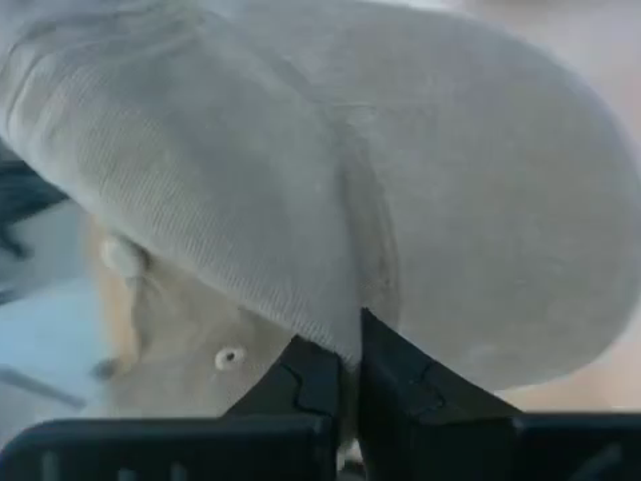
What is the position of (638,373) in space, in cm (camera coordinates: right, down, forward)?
(19.6, 8.2, 27.5)

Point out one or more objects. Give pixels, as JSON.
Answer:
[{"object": "beige hat", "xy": [305, 174]}]

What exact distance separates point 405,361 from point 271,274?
0.03 metres

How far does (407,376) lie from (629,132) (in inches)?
9.85

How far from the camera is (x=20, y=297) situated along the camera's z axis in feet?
7.27

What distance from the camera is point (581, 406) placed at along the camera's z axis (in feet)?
0.96

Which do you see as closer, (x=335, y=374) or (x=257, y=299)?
(x=335, y=374)

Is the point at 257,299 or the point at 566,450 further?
the point at 257,299

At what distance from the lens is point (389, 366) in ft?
0.24

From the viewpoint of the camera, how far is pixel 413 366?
7.4cm

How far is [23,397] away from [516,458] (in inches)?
126.25

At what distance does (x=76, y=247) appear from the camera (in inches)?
73.96

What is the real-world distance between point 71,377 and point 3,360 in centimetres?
70.0

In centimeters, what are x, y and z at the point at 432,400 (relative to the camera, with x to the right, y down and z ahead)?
(1.6, 2.3, 6.3)

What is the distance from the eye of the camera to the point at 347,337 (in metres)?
0.09

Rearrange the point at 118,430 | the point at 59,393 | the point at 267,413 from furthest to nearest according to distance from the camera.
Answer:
the point at 59,393 > the point at 267,413 > the point at 118,430

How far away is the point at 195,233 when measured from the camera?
9.6 centimetres

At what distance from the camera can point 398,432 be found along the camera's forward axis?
0.214 feet
